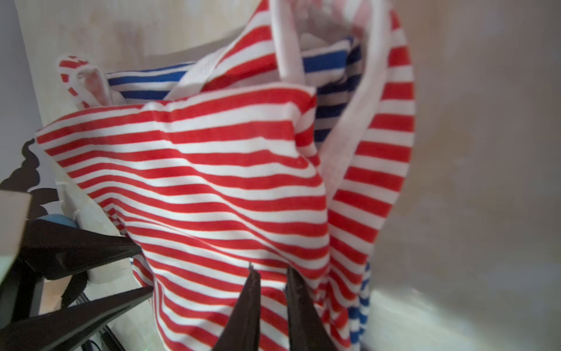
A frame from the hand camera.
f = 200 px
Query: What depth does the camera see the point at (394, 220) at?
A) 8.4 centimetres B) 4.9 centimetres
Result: A) 8.4 centimetres
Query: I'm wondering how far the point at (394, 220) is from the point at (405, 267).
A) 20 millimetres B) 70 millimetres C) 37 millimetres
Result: A) 20 millimetres
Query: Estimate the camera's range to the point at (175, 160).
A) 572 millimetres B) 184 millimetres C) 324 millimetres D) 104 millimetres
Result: D) 104 millimetres
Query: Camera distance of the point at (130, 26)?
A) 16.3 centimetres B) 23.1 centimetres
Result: A) 16.3 centimetres
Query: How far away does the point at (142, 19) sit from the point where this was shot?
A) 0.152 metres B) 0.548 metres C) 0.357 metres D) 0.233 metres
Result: A) 0.152 metres
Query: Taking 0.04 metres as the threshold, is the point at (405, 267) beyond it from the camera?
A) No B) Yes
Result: B) Yes
